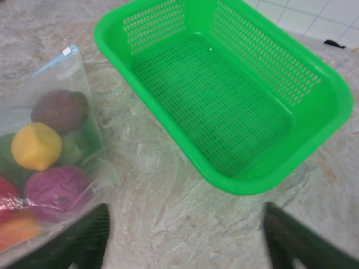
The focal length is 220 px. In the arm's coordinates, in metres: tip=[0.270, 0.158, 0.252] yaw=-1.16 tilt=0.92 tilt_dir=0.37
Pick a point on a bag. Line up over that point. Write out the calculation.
Bag: pixel (51, 145)
Where the gripper would land: (177, 235)
Error right in the image ≈ -0.170 m
Error up in the image ≈ 0.107 m
Image right, in the arm's axes = (cos(yaw), sin(yaw)) = (cos(-1.16), sin(-1.16)) = (0.399, -0.917)
Image up, in the arm's axes = (-sin(yaw), cos(yaw)) = (0.917, 0.399)
Move = error right * image right + error up * image up = -0.170 * (0.399, -0.917) + 0.107 * (0.917, 0.399) = (0.030, 0.199) m
Target = tip + move = (0.270, 0.158) + (0.030, 0.199) = (0.300, 0.357) m
Length of the move = sqrt(0.030^2 + 0.199^2) = 0.201 m
Lined up before moving (within 0.02 m)? 0.201 >= 0.02, so no
